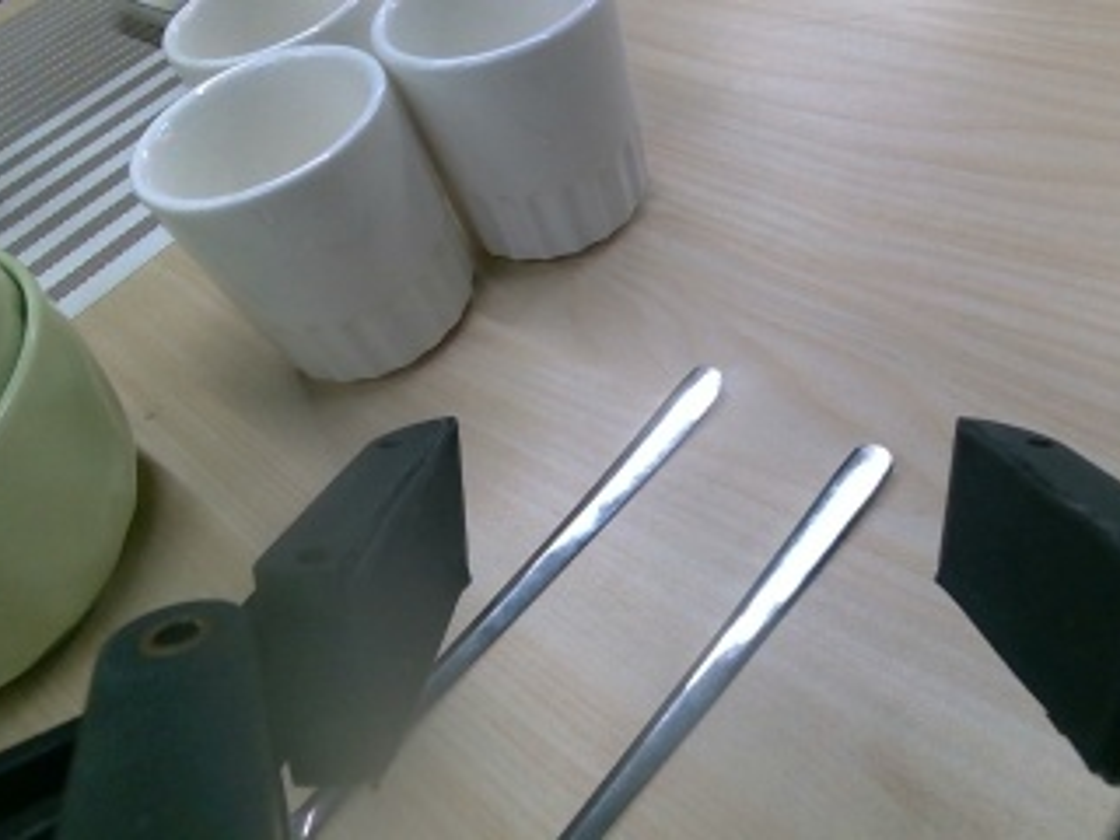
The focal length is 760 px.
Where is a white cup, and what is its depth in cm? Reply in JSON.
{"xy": [236, 155], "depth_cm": 20.0}
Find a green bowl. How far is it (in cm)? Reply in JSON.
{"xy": [15, 533], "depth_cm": 14.8}
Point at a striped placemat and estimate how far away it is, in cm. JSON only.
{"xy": [29, 110], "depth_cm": 36.3}
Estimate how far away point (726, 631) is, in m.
0.157
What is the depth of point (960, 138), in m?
0.231
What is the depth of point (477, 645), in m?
0.165
